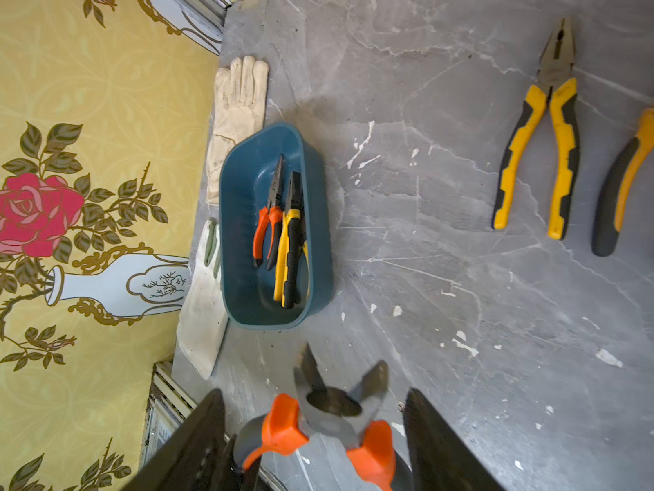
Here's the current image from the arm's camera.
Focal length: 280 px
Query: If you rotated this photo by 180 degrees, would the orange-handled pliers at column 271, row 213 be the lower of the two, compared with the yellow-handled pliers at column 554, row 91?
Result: no
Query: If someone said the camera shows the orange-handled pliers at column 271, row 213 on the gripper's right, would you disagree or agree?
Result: disagree
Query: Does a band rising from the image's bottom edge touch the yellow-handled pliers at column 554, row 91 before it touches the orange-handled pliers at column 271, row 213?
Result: no
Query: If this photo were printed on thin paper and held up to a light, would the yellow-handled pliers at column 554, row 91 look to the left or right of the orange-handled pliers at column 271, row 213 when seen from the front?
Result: right
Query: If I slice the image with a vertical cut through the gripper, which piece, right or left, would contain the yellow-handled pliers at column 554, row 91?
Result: right
